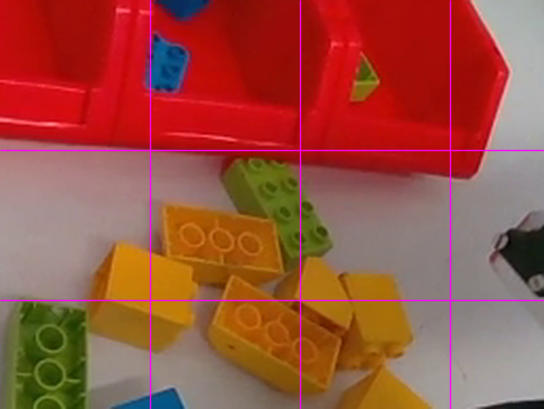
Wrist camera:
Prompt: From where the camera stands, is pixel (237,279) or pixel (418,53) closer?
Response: pixel (237,279)

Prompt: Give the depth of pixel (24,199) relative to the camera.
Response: roughly 390 mm

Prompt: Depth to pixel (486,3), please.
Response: roughly 725 mm

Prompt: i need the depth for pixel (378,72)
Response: roughly 585 mm

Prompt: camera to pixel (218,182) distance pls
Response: roughly 460 mm

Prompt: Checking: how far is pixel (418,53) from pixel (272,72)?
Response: roughly 121 mm

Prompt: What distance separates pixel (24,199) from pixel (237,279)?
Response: roughly 110 mm

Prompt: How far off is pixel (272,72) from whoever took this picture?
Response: roughly 489 mm

